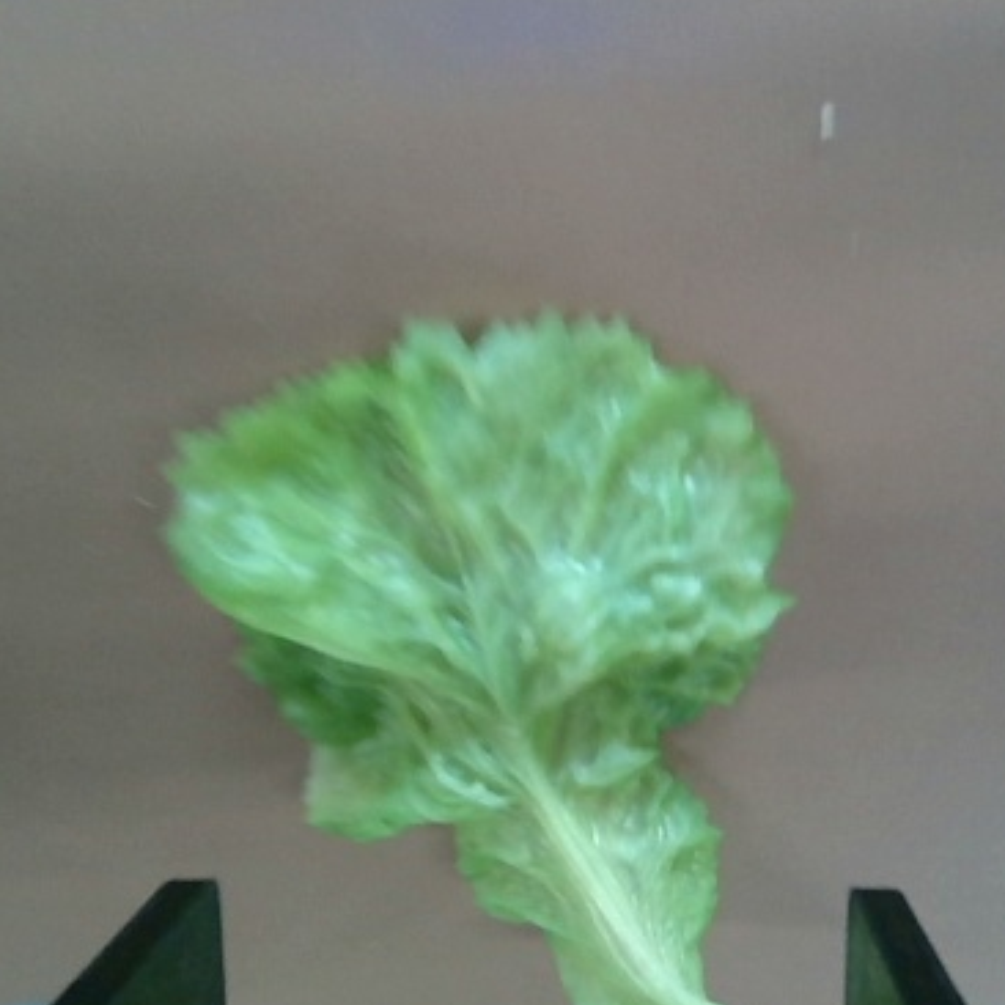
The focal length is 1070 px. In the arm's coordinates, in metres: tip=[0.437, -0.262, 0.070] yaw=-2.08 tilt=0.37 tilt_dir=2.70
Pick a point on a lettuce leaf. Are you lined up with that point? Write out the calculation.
Lettuce leaf: pixel (487, 553)
Spot straight below the gripper: (547, 712)
Offset right in the picture ≈ -0.010 m
Offset up in the picture ≈ 0.032 m
Picture right, in the arm's axes = (cos(yaw), sin(yaw)) = (cos(-2.08), sin(-2.08)) = (-0.487, -0.873)
Picture up, in the arm's axes = (-sin(yaw), cos(yaw)) = (0.873, -0.487)
Move = offset right * picture right + offset up * picture up = -0.010 * (-0.487, -0.873) + 0.032 * (0.873, -0.487) = (0.033, -0.007) m
Goal = tip + move = (0.437, -0.262) + (0.033, -0.007) = (0.470, -0.269) m
Distance to move = sqrt(0.033^2 + (-0.007)^2) = 0.034 m
Lined up (within 0.02 m)? 0.034 >= 0.02, so no
